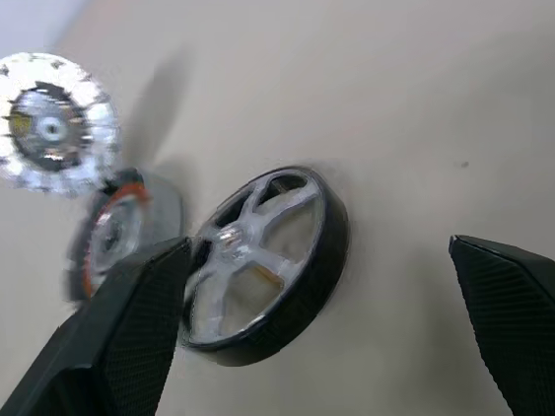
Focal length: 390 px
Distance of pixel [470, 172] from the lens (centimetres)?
Estimated at 12.4 centimetres.
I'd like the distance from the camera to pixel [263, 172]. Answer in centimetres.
Somewhere near 19.2 centimetres.
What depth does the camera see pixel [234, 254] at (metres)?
Its depth is about 0.149 metres.
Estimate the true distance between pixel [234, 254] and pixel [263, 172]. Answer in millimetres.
Roughly 57 millimetres in a straight line.
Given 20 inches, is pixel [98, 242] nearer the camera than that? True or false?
True
